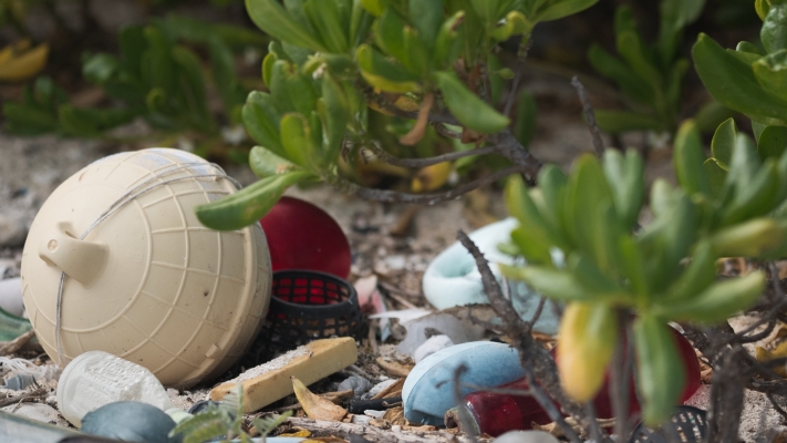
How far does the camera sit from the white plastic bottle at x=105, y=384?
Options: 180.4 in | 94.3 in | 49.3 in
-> 49.3 in
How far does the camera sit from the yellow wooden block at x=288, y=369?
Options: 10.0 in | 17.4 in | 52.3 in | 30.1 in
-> 52.3 in
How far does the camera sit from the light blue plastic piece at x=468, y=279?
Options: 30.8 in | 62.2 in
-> 62.2 in
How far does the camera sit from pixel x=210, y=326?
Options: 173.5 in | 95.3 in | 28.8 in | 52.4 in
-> 52.4 in
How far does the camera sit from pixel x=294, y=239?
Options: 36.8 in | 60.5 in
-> 60.5 in
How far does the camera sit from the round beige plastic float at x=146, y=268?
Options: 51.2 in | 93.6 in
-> 51.2 in
